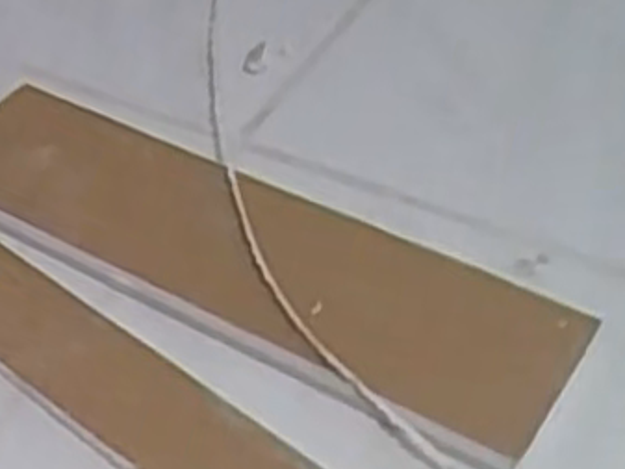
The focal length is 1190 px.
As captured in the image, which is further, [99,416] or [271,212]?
[271,212]

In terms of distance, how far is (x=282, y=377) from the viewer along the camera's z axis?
592 mm

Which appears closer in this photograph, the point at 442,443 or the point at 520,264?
the point at 442,443

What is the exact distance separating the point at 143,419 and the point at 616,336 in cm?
23.8

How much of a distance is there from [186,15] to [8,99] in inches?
16.21

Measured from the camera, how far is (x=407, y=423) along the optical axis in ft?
1.86

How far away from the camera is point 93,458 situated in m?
0.56

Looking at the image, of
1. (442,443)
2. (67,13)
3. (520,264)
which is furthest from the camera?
(67,13)

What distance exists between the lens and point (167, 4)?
120.5 centimetres

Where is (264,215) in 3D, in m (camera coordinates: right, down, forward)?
(-0.027, -0.010, 0.666)

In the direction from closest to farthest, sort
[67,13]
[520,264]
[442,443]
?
1. [442,443]
2. [520,264]
3. [67,13]

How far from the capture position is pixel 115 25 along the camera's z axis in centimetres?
122.6

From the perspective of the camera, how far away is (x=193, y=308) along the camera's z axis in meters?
0.62

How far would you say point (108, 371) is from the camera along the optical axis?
59.5cm

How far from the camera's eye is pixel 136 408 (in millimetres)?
577

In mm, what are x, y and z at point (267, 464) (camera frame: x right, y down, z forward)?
(-21, 105, 549)

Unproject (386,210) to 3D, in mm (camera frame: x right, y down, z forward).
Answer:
(42, -14, 673)

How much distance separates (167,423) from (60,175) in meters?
0.19

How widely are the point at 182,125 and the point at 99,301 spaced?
5.79 inches

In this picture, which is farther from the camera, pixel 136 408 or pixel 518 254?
pixel 518 254

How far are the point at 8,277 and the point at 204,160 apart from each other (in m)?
0.13

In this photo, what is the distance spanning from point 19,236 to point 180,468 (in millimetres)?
190

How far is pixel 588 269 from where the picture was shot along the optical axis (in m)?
0.64
